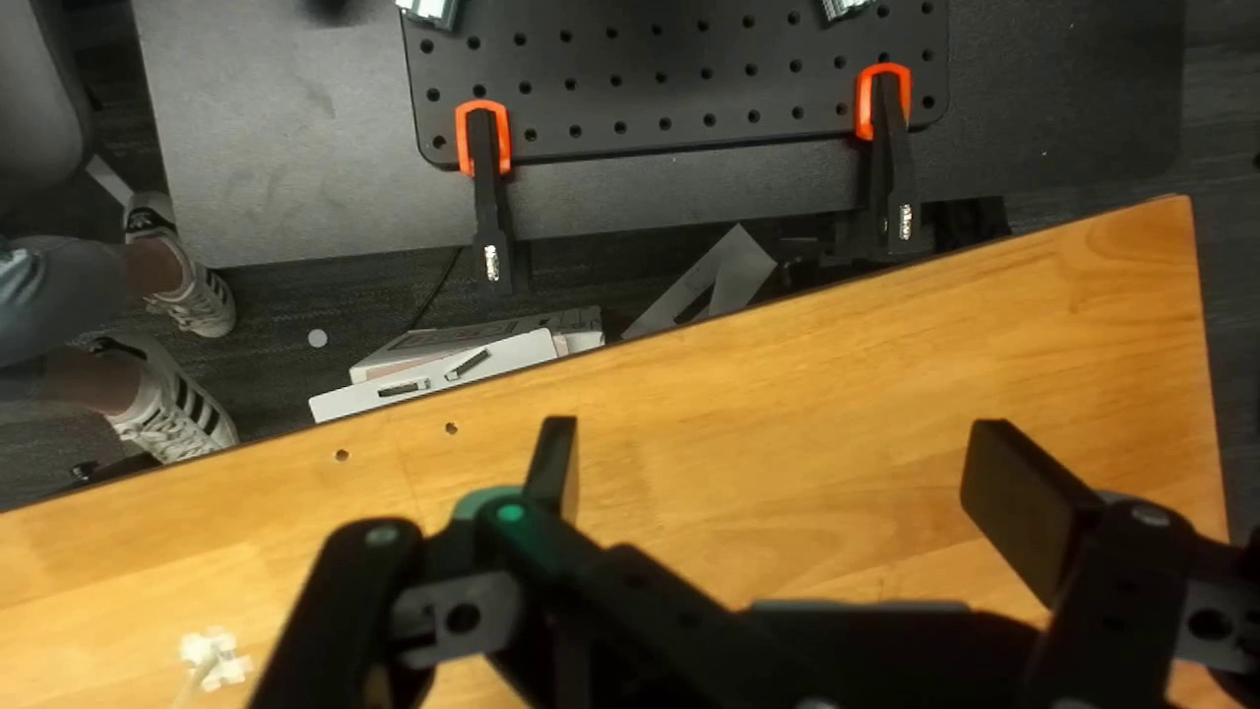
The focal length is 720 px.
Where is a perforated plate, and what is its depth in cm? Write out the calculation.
Pixel: (623, 77)
Edges: (412, 88), (946, 48)
Apparent size = sqrt((946 - 412)^2 + (88 - 48)^2) = 535 px
Real size: about 31.3 cm
Distance from the camera = focal length * real size / apparent size = 720 * 31.3 / 535 = 42.1 cm
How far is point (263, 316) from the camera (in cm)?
121.8
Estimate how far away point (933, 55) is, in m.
0.432
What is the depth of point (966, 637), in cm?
9.1
